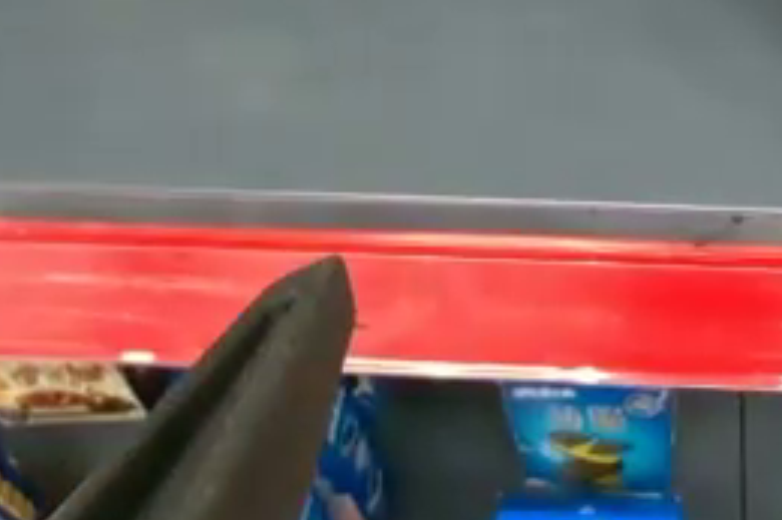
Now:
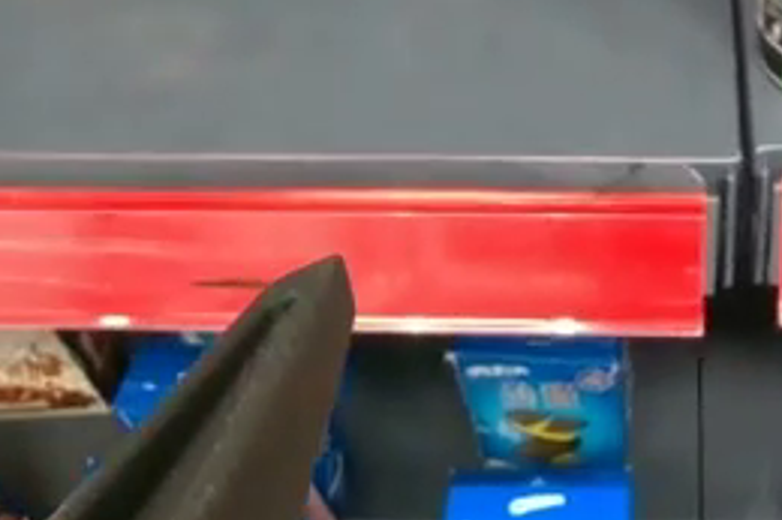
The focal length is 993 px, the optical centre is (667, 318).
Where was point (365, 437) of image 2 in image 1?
[406, 454]
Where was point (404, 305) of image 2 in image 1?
[487, 352]
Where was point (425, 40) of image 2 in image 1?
[511, 76]
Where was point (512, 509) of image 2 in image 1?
out of view
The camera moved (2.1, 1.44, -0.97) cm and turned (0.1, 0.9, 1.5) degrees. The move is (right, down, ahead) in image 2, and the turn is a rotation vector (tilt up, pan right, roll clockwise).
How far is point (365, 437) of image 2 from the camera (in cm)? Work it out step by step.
Match in image 1: (406, 454)
Lens distortion: small
With the camera's turn undone = (406, 454) rotated by (-0.1, -0.9, -1.5) degrees = (393, 463)
Parallax in x = 393 - 365 = 28 px
Pixels from centre = 393 - 667 = -274 px
Depth = (focal length · move right - pixels from centre · move ahead) / parallax = (993 · 2.1 - (-274) · (-0.97)) / 28 = (2085.3 - 265.78) / 28 = 1819.52 / 28 = 65.0 cm
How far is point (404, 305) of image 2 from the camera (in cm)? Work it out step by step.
Match in image 1: (487, 352)
Lens distortion: small
With the camera's turn undone = (487, 352) rotated by (-0.1, -0.9, -1.5) degrees = (472, 359)
Parallax in x = 472 - 404 = 68 px
Pixels from centre = 472 - 667 = -195 px
Depth = (focal length · move right - pixels from centre · move ahead) / parallax = (993 · 2.1 - (-195) · (-0.97)) / 68 = (2085.3 - 189.15) / 68 = 1896.15 / 68 = 27.9 cm
